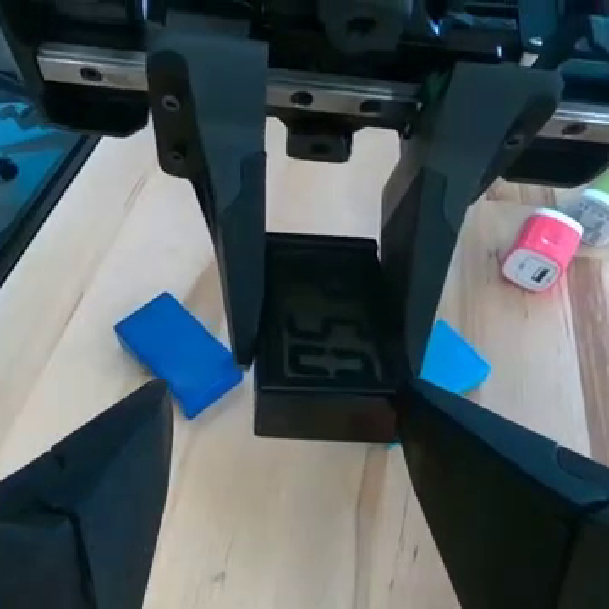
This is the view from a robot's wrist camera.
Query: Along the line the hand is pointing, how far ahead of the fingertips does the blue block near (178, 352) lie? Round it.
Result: ~15 cm.
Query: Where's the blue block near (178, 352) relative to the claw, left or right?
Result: Left.
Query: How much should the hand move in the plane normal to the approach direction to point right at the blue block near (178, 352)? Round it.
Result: Left by 4 cm, down by 6 cm.
